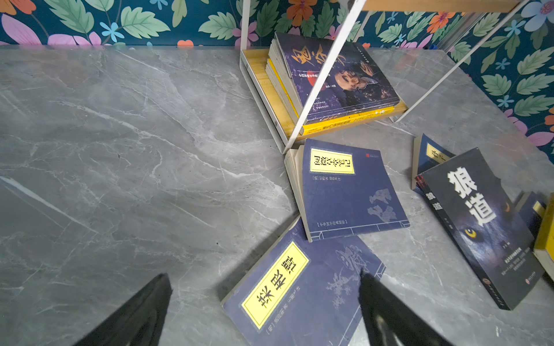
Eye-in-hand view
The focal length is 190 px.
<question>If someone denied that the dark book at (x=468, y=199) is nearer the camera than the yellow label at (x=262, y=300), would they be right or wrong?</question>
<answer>right</answer>
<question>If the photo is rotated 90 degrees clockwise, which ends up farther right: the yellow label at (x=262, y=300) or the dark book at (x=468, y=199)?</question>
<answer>the dark book</answer>
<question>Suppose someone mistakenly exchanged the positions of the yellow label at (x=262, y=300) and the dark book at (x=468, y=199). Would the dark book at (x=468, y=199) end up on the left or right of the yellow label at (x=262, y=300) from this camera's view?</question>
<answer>left</answer>
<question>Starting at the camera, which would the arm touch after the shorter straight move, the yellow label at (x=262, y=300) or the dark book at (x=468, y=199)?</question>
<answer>the yellow label</answer>
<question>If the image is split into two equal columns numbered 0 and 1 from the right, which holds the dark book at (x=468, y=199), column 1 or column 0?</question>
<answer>column 0</answer>
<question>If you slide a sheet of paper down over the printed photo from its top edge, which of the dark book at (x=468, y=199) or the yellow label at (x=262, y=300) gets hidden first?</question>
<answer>the dark book</answer>
